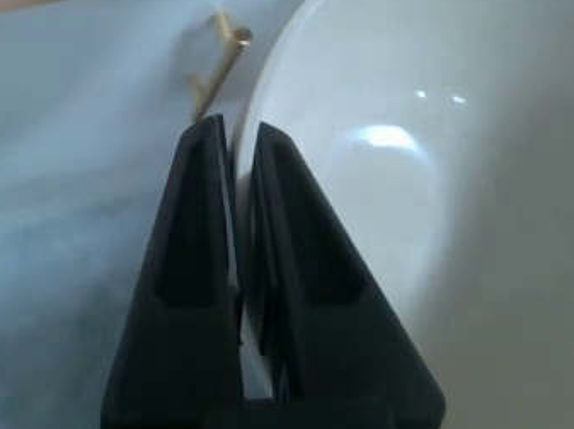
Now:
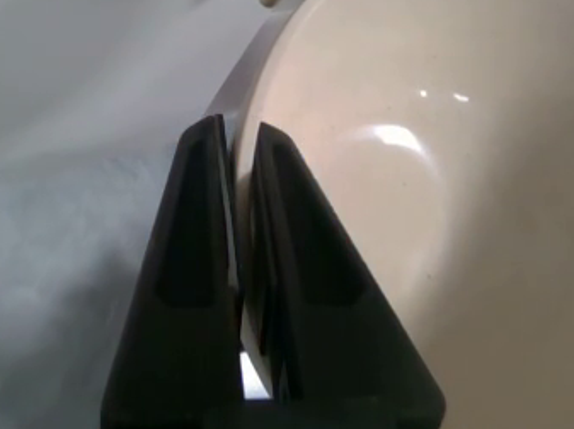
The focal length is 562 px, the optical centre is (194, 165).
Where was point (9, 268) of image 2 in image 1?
[13, 297]
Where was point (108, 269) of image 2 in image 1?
[99, 298]
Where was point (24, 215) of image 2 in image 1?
[26, 251]
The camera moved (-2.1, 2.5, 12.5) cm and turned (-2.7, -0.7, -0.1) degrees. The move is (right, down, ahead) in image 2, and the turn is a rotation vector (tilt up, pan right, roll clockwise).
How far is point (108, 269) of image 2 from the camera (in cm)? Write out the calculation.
Match in image 1: (99, 298)
Lens distortion: small
Corrected for the turn = (99, 298) rotated by (2.7, 0.7, 0.1) degrees = (107, 270)
Disparity in x = 107 − 108 = -1 px, too small to triangulate
Depth by eye ≈ 79.6 cm
